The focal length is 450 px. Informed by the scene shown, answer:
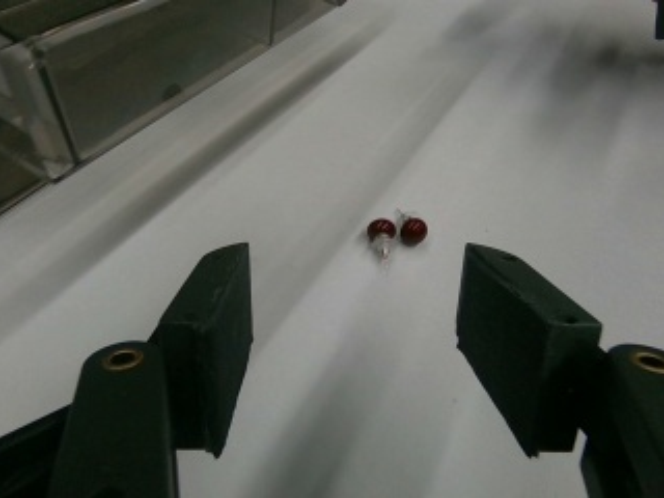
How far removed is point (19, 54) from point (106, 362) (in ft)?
0.184

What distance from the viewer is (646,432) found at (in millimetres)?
53

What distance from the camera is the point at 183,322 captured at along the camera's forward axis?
7.2 cm

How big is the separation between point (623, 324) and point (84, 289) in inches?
8.00

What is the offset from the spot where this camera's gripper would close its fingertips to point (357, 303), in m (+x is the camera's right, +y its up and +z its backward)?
(0.004, -0.013, -0.055)

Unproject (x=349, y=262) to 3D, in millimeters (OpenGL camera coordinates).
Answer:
(7, -5, -180)

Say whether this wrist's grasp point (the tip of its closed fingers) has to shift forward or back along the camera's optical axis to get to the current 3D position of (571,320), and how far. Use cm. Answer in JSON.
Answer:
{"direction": "back", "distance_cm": 4.5}

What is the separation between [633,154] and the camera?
24.7 cm

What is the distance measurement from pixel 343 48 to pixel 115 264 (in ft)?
0.636

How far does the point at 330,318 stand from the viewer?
0.536 ft

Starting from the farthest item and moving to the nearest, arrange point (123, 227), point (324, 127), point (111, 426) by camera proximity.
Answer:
point (324, 127)
point (123, 227)
point (111, 426)

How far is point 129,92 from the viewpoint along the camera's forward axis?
0.329 ft

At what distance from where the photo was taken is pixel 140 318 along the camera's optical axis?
154 mm

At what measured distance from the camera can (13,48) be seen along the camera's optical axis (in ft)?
0.254

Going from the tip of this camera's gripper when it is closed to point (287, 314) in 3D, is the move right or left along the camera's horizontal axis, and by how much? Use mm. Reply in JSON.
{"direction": "left", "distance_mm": 22}

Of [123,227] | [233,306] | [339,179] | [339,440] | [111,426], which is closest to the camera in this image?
[111,426]

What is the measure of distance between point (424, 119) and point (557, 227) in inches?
3.46

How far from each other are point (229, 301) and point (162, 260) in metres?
0.097

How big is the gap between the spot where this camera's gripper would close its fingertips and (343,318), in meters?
0.053

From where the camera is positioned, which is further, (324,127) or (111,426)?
(324,127)

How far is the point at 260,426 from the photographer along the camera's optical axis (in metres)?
0.137

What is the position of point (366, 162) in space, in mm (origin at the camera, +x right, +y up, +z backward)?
(16, 41, -217)

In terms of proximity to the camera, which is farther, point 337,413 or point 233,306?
point 337,413

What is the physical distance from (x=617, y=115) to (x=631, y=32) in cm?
12.0

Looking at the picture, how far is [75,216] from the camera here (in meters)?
0.176

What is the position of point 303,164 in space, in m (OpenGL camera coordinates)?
(-0.013, 0.039, -0.211)

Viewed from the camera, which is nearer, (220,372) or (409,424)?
(220,372)
